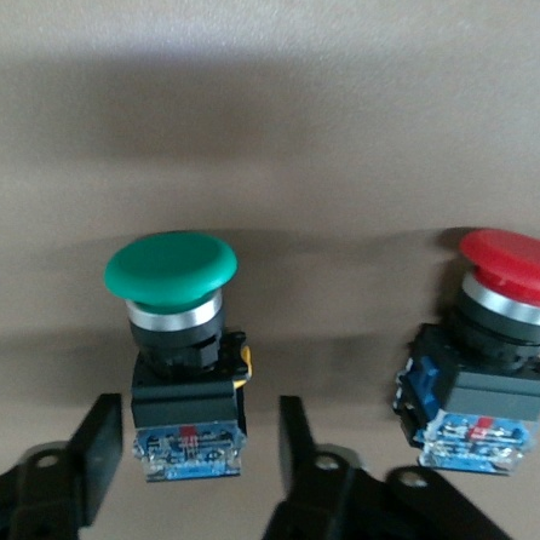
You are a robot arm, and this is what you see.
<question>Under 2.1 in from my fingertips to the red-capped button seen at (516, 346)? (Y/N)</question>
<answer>N.</answer>
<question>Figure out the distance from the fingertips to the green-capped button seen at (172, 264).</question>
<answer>63 mm.</answer>
